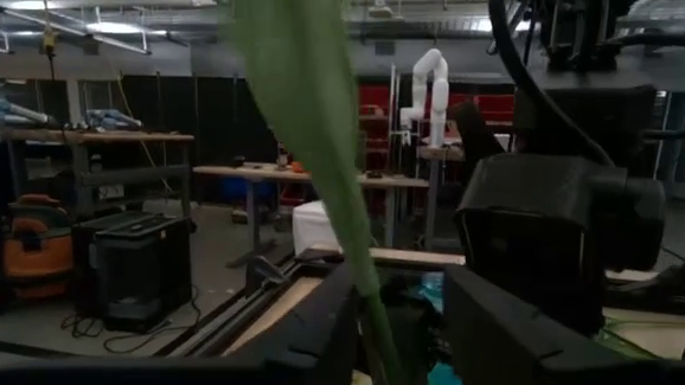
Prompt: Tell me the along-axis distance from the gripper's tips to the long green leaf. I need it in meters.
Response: 0.008 meters.

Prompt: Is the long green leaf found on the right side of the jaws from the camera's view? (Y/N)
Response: N.

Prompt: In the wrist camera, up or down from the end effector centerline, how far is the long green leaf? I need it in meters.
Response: Target offset 0.064 meters up.

